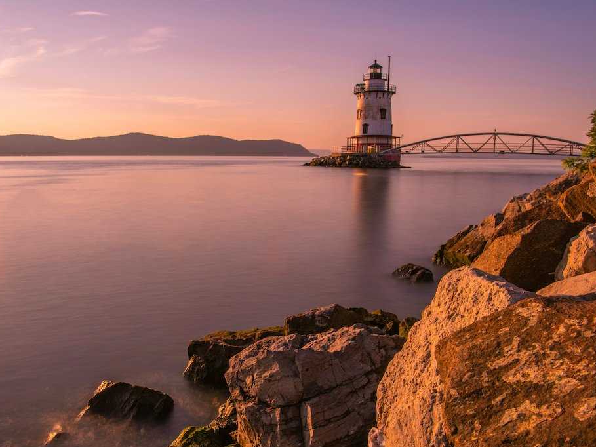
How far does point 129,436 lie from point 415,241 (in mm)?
18984

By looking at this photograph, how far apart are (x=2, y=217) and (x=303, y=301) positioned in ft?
86.0

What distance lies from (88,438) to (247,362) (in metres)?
2.96

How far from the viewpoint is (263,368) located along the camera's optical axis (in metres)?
6.63

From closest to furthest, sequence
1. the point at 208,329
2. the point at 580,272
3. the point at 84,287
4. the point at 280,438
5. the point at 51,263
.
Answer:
the point at 280,438, the point at 580,272, the point at 208,329, the point at 84,287, the point at 51,263

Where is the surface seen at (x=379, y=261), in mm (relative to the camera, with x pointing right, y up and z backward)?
(3163, -1495, -19762)

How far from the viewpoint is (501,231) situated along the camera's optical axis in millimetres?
14064

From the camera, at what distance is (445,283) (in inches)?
218

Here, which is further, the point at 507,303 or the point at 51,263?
the point at 51,263

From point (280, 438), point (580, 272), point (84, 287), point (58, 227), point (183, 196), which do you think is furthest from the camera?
point (183, 196)

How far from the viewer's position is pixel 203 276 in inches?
665

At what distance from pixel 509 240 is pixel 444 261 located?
371 inches

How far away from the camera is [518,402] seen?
344 cm

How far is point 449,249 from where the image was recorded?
741 inches

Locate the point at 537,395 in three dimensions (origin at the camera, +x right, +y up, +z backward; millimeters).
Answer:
(1595, -1145, -3411)

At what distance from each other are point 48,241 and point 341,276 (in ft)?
48.4

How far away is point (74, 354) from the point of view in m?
10.6

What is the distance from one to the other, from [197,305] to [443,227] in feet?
62.6

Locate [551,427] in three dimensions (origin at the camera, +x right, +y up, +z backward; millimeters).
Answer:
(1574, -1269, -3189)

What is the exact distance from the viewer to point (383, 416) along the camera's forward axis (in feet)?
16.8

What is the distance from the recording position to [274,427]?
629 cm

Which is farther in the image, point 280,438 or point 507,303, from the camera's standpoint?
point 280,438

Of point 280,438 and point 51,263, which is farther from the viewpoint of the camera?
point 51,263
